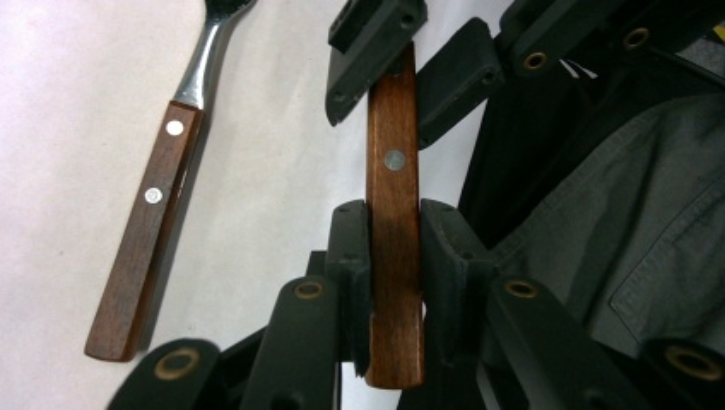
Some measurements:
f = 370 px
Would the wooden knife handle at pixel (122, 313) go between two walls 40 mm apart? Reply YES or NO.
YES
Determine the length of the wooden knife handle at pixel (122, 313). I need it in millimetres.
about 97 mm
